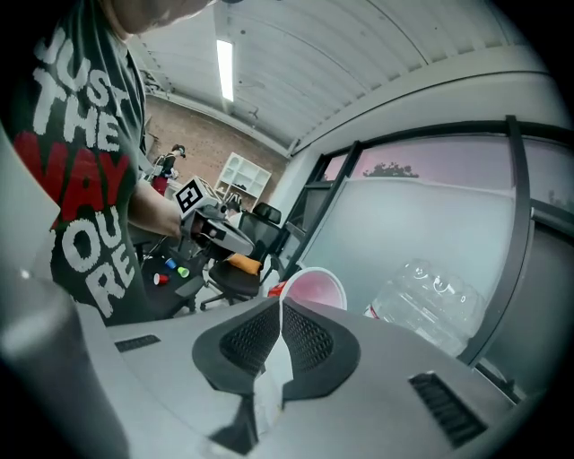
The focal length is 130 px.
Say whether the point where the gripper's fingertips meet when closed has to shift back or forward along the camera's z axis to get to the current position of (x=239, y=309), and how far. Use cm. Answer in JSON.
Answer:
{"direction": "back", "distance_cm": 2.6}

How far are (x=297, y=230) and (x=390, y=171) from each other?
4.560 feet

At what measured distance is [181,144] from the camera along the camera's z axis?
7.618 feet

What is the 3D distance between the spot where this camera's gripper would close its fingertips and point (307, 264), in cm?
158.3

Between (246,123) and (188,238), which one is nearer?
(188,238)

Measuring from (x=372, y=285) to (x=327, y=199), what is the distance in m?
1.09

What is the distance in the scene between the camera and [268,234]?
61.83 inches

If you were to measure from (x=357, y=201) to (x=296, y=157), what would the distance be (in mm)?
2057

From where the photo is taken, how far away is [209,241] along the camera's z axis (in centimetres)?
25.2

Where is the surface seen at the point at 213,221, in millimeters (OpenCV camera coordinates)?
(-136, -12, 239)

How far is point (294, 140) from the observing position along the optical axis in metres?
2.74

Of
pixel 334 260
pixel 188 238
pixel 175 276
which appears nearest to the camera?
pixel 188 238

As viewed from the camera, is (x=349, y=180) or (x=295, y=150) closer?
(x=349, y=180)

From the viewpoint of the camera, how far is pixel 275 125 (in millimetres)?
2507

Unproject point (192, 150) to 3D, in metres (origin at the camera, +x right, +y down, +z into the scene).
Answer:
(-2.101, -1.754, 2.447)

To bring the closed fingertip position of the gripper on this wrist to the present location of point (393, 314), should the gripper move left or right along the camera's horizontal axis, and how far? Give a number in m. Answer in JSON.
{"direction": "right", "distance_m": 0.215}

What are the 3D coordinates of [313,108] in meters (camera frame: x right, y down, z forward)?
(0.415, -1.818, 1.635)

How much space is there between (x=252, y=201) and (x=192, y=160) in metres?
1.70

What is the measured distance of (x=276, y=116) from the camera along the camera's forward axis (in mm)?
2168

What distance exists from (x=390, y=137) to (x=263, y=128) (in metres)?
2.60

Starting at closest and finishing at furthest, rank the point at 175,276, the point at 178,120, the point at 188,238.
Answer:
1. the point at 188,238
2. the point at 175,276
3. the point at 178,120

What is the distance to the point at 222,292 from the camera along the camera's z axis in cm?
145.5

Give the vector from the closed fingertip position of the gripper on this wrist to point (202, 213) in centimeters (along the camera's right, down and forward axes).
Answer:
(-14.8, -8.0, 12.1)

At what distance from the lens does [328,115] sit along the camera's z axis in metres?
1.65

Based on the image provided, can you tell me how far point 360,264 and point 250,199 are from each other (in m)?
2.64

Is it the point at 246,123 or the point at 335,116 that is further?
the point at 246,123

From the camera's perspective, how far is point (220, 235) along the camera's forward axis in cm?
23.6
